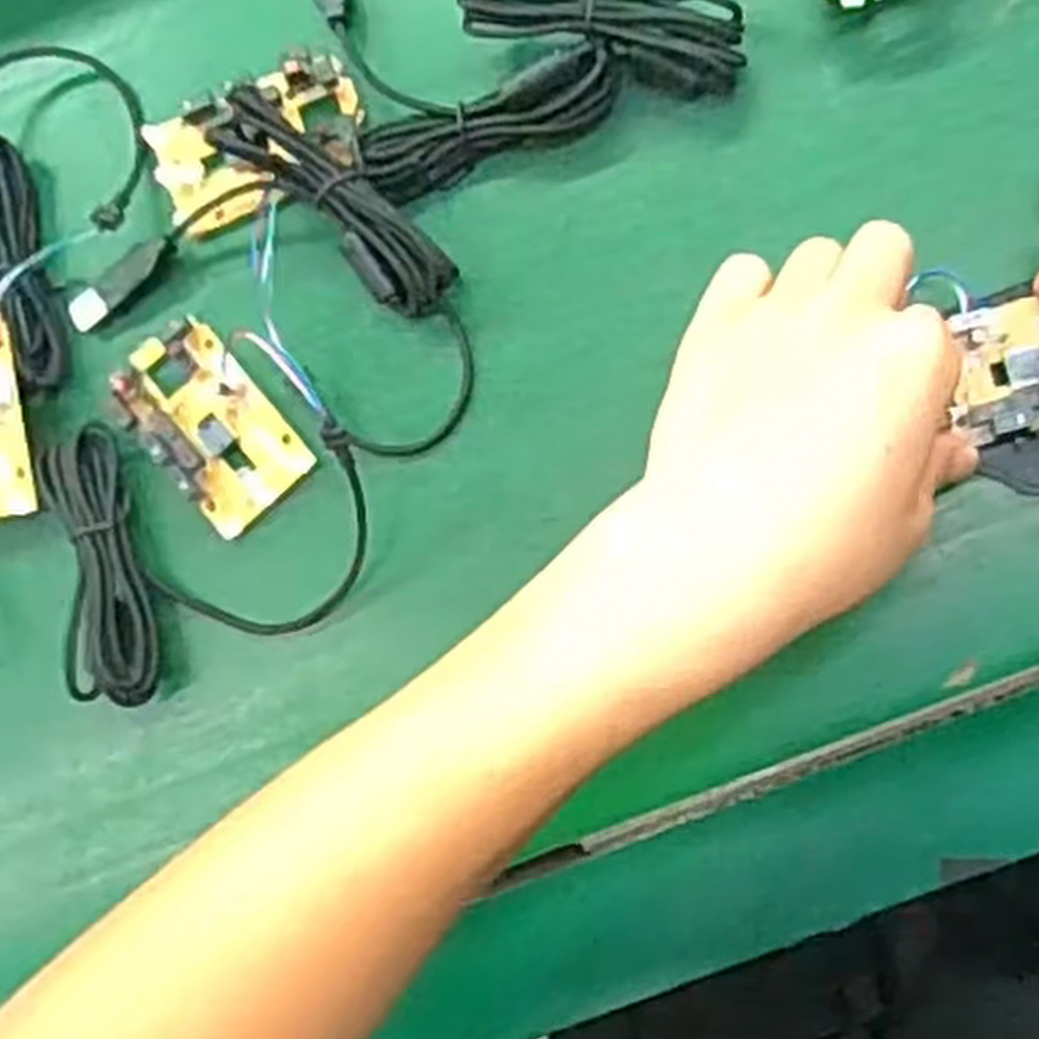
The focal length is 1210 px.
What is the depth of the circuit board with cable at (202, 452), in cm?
42.8
